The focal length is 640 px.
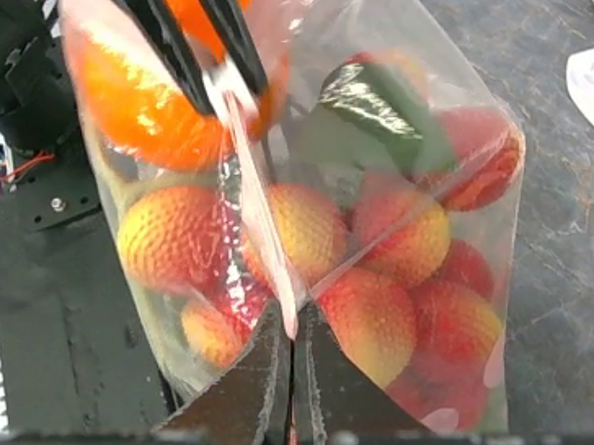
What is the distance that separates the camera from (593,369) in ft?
1.278

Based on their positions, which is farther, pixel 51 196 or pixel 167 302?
pixel 51 196

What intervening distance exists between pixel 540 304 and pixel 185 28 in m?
0.332

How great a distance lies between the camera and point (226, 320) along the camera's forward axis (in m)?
0.187

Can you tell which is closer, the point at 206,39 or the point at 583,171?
the point at 206,39

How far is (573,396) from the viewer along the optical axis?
385 mm

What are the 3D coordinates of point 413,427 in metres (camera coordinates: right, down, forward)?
(0.014, 0.025, 0.076)

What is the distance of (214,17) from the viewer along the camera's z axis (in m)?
0.149

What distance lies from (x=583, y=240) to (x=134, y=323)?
31.9 cm

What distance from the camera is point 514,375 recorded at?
1.302 feet

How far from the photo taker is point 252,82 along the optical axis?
0.162 metres

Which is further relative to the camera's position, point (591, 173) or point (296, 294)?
point (591, 173)

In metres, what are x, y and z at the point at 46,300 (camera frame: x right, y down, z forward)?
(-0.190, 0.060, 0.485)

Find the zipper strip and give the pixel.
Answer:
[248, 170]

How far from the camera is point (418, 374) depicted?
8.19 inches

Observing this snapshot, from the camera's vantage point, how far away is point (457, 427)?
0.235 m

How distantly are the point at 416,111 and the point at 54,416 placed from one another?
1.160 ft
